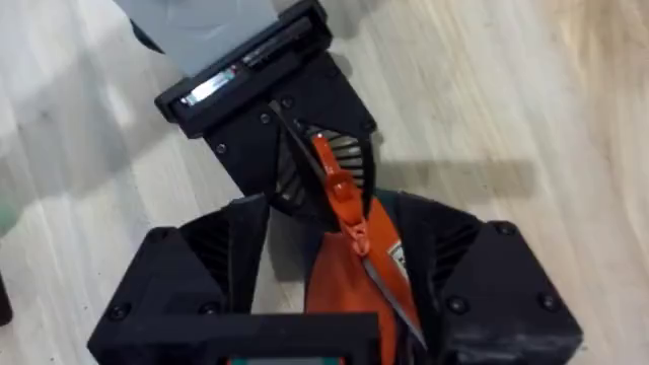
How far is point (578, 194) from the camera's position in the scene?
0.925 ft

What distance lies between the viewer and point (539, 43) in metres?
0.285

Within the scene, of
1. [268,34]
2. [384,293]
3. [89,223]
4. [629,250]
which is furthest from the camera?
[89,223]

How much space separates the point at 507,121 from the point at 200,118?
227mm

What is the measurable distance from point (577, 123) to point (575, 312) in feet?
0.475

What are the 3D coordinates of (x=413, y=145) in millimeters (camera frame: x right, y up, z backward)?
(67, 25, -295)

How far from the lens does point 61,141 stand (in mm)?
325

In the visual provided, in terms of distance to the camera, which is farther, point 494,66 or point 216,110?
point 494,66

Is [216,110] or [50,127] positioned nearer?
[216,110]

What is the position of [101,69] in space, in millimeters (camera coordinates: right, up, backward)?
(-196, 93, -320)

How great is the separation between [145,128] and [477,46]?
11.05 inches

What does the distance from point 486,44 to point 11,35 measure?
16.00 inches

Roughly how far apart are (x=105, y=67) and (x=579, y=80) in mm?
386

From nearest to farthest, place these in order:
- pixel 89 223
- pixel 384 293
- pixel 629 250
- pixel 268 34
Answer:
pixel 268 34 → pixel 384 293 → pixel 629 250 → pixel 89 223

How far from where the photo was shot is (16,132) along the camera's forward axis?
0.329 meters

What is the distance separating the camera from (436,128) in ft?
0.961

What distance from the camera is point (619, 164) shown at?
279 mm

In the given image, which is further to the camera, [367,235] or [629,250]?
[629,250]

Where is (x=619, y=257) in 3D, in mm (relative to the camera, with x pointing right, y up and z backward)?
(219, -60, -279)

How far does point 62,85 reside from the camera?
1.063ft

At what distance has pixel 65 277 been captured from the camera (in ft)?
1.068

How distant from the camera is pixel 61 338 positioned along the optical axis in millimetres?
327

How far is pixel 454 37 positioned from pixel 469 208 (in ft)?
0.444
